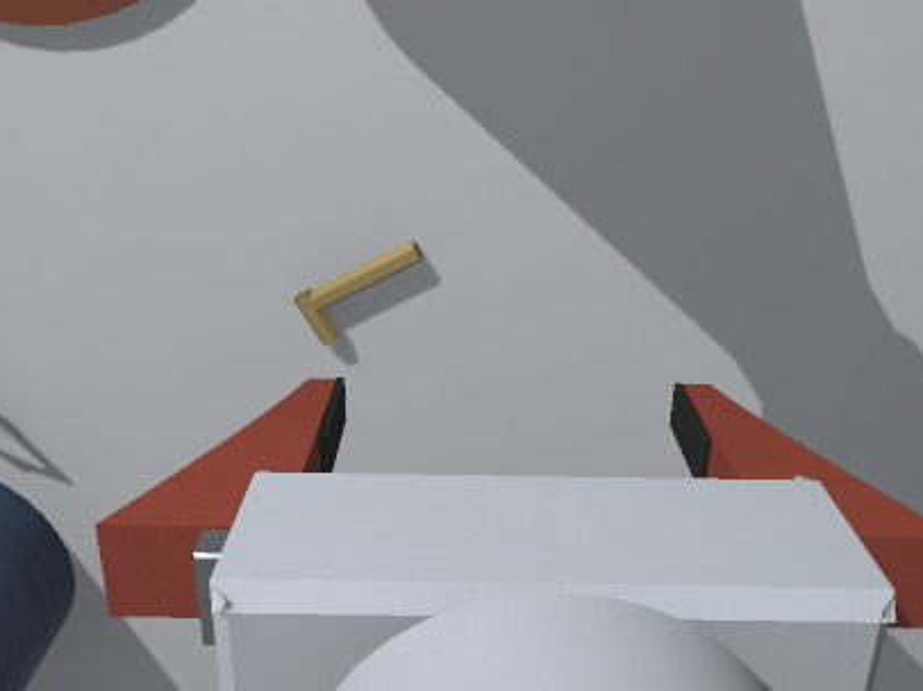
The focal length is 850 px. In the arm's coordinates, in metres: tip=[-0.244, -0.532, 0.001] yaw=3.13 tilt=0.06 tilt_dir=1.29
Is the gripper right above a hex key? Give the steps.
Hex key: pixel (351, 287)
Where the gripper would land: (502, 289)
Error right in the picture ≈ -0.040 m
Error up in the picture ≈ 0.002 m
Picture right, in the arm's axes = (cos(yaw), sin(yaw)) = (cos(3.13), sin(3.13)) = (-1.000, 0.012)
Picture up, in the arm's axes = (-sin(yaw), cos(yaw)) = (-0.012, -1.000)
Move = error right · picture right + error up · picture up = -0.040 · (-1.000, 0.012) + 0.002 · (-0.012, -1.000) = (0.040, -0.002) m
New position = tip + move = (-0.244, -0.532) + (0.040, -0.002) = (-0.204, -0.534) m
Distance to move = √(0.040² + (-0.002)²) = 0.040 m
Lined up (within 0.02 m)? 0.040 ≥ 0.02, so no
